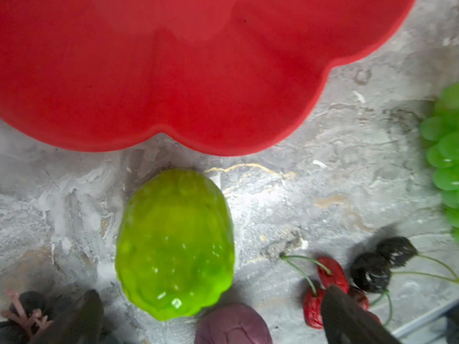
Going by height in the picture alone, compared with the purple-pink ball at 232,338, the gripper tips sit higher.
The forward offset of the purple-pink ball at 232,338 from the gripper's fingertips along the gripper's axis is 3.0 centimeters.
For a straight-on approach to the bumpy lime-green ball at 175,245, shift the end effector 1.5 centimeters to the left and 1.3 centimeters up.
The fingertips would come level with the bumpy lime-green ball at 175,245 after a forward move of 1.7 centimeters.
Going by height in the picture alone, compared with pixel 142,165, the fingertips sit lower.
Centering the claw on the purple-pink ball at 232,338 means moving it 1.6 centimeters to the right and 7.8 centimeters down.
